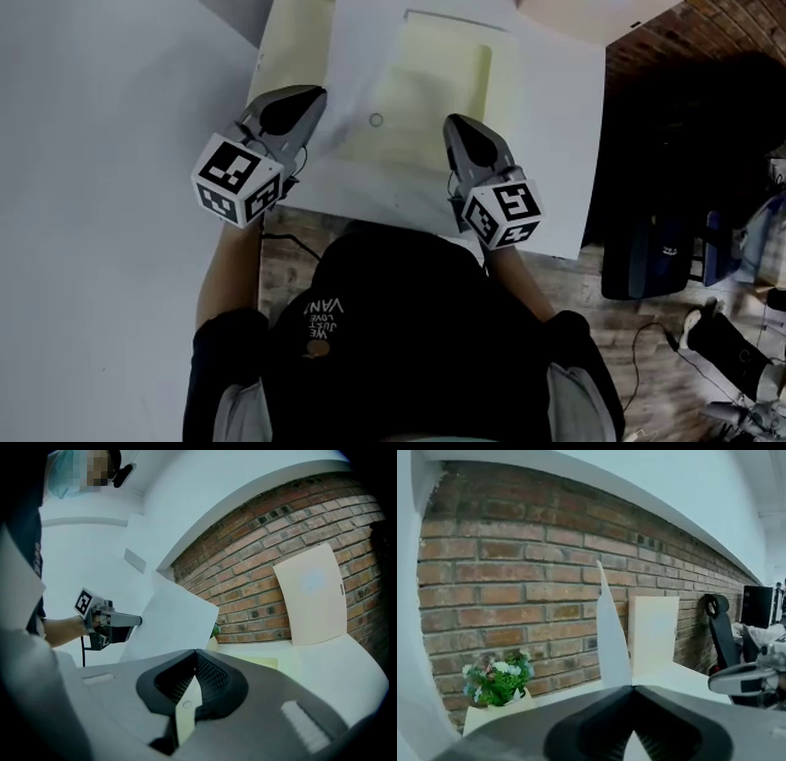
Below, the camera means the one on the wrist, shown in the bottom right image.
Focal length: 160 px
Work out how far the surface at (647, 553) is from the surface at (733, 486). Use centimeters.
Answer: approx. 125 centimeters
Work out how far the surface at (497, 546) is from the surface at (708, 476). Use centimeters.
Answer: approx. 106 centimeters
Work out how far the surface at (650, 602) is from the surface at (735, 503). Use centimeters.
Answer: approx. 131 centimeters
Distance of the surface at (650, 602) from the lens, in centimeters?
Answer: approx. 54 centimeters
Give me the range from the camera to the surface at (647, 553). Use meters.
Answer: approx. 0.62 meters
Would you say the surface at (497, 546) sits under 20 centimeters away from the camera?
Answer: no
